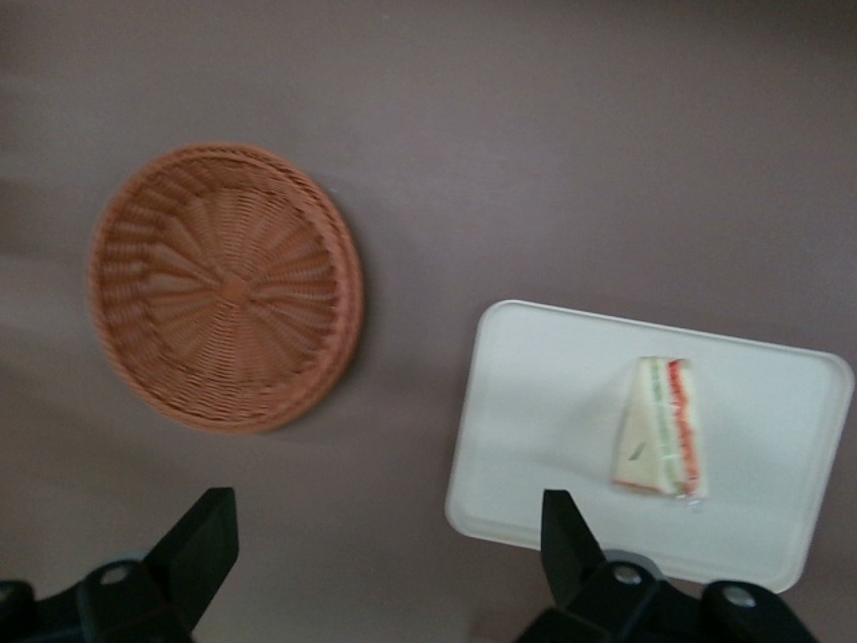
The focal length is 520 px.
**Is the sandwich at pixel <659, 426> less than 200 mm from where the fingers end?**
No

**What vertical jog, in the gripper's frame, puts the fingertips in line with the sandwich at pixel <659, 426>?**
Down: 96 mm

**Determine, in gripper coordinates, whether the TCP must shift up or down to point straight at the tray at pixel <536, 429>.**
Down

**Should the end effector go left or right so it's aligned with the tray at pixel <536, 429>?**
Right

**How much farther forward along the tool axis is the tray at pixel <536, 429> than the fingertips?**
Roughly 382 mm

